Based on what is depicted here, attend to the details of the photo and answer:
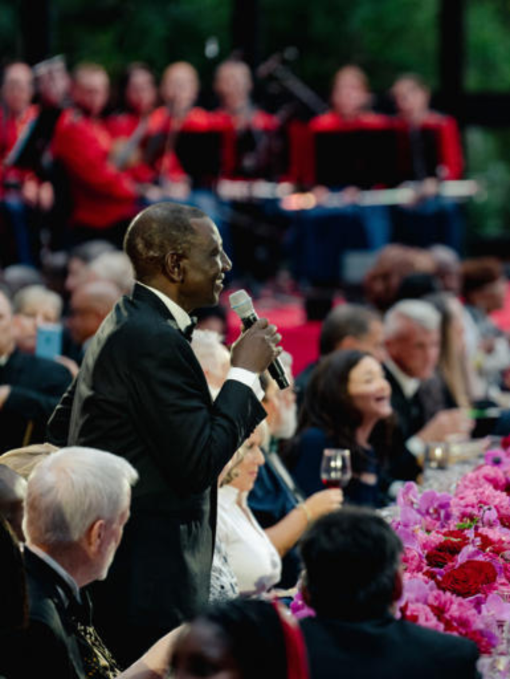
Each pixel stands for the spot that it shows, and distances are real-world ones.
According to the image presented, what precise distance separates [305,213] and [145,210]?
1521 centimetres

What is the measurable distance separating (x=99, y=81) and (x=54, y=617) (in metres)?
14.1

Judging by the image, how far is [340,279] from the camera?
2139cm

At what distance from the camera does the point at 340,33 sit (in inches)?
1542

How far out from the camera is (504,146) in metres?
41.5

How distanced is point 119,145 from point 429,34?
20187 millimetres

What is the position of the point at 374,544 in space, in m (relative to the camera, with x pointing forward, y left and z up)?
(4.67, -0.20, -0.34)

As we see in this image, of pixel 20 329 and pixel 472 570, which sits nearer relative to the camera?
pixel 472 570

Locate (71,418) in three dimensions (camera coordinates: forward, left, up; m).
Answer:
(6.46, 0.42, -0.18)

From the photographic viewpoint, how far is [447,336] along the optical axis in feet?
45.6

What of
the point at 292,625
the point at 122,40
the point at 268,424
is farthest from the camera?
the point at 122,40

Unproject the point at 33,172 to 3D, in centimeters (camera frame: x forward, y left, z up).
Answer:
(1900, 150, 113)

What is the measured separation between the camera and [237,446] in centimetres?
621

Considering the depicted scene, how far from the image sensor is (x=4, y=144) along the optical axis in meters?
19.4

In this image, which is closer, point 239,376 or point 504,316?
point 239,376

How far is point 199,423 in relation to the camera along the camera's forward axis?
600cm

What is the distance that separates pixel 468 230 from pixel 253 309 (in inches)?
1287

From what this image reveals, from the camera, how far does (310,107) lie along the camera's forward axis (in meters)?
23.2

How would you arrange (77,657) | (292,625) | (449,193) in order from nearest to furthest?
(292,625)
(77,657)
(449,193)

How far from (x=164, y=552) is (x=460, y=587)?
0.73 metres

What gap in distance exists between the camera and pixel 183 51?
37.3 metres

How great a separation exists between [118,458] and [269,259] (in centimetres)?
1754
